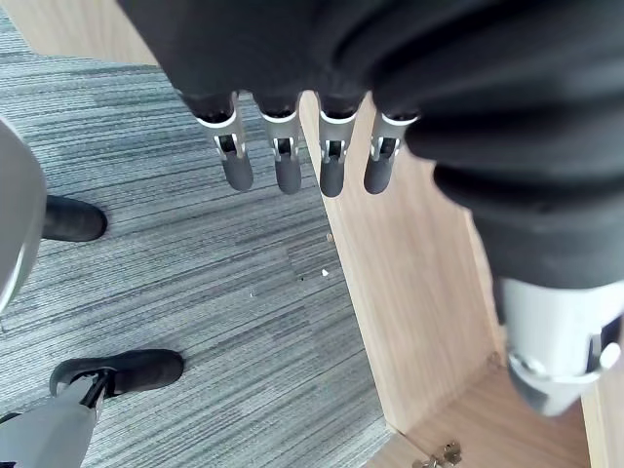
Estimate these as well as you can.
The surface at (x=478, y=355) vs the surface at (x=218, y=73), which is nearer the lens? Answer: the surface at (x=218, y=73)
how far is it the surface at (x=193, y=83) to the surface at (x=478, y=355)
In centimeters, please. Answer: 92.9 centimeters
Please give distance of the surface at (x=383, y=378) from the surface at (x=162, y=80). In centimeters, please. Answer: 77.2 centimeters
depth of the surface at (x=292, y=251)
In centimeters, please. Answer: 64.9 centimeters
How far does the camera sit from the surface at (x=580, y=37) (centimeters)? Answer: 4.0 centimeters
